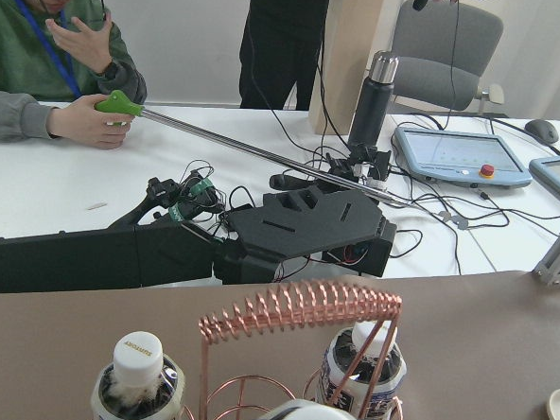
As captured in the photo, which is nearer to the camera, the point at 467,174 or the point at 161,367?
the point at 161,367

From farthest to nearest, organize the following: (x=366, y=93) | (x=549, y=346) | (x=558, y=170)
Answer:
1. (x=558, y=170)
2. (x=366, y=93)
3. (x=549, y=346)

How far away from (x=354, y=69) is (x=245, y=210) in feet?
1.729

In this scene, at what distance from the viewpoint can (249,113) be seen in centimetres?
118.1

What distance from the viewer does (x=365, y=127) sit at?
1048 millimetres

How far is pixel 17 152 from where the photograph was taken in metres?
0.933

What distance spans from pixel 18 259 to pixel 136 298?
0.528 ft

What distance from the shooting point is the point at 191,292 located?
58.1 cm

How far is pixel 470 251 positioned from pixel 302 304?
77.2 cm

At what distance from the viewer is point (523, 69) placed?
2.591 meters

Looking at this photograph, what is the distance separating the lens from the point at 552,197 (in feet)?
3.454

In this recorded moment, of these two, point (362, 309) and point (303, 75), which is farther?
point (303, 75)

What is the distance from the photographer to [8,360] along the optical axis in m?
0.482

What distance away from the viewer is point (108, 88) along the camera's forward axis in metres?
1.027

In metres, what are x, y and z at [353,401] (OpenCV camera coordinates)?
(0.055, 0.143, 0.328)

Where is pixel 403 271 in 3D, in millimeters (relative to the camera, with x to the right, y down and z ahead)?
(228, 113, 810)

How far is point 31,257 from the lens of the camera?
0.570 metres

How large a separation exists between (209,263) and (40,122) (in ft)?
1.785

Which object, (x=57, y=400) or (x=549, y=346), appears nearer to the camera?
(x=57, y=400)

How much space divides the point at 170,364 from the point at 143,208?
18.65 inches

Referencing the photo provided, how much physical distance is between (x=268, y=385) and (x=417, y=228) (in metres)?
0.529

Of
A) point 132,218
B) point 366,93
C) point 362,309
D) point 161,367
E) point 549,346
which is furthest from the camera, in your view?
point 366,93

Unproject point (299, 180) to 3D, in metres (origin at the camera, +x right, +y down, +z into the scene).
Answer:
(0.039, -0.060, 0.888)
